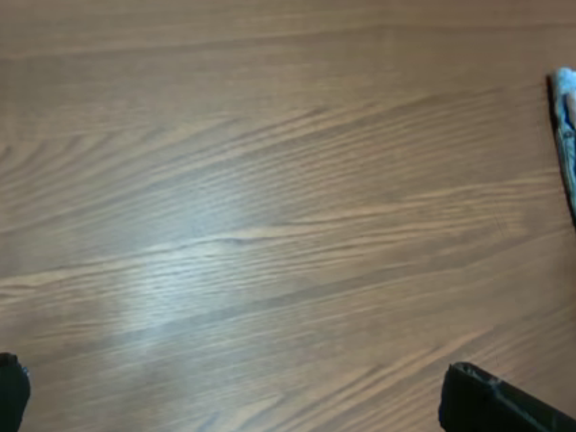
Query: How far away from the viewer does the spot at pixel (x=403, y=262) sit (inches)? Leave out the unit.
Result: 19.8
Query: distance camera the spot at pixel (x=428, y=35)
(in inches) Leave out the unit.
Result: 23.4
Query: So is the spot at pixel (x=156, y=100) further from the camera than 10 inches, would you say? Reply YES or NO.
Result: YES.
